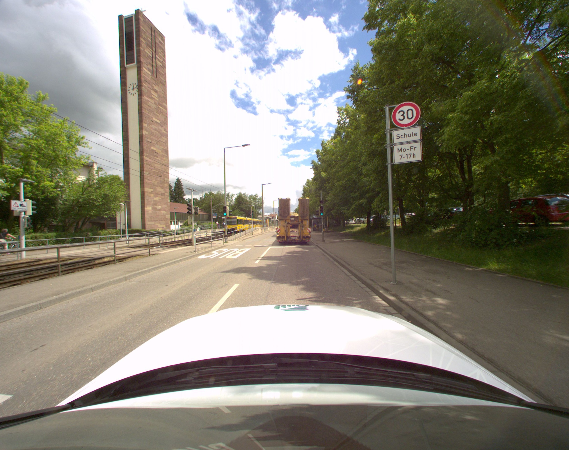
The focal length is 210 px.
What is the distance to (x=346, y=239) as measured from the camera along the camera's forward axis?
18.0 metres

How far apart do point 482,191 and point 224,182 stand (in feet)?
54.5

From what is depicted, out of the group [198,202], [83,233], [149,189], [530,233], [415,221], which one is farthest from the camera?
[198,202]

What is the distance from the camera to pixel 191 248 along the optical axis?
42.6 feet

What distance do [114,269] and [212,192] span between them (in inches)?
2549

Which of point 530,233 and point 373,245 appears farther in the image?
point 373,245

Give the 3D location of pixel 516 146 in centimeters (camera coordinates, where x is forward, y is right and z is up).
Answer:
(530, 567, 189)

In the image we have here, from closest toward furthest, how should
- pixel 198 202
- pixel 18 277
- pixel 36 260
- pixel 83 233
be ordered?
pixel 18 277
pixel 36 260
pixel 83 233
pixel 198 202

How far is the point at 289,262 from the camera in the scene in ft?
28.0

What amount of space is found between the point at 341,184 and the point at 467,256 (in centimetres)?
1110

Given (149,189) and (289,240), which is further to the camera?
(149,189)

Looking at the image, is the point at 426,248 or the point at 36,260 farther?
the point at 36,260

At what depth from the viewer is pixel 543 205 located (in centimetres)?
1035

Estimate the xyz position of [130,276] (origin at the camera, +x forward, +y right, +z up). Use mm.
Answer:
(6212, -4625, -1533)

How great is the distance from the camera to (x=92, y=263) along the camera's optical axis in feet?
33.6

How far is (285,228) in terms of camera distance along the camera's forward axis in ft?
50.5

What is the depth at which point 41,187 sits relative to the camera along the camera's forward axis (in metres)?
15.5

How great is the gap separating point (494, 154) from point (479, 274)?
3.03 metres

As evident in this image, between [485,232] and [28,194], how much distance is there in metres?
27.6

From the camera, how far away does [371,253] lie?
9733mm

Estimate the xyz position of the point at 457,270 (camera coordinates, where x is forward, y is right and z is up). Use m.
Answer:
(5.83, 4.63, -1.27)

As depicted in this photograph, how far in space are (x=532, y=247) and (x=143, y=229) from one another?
132 feet

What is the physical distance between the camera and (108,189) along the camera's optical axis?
1998 centimetres
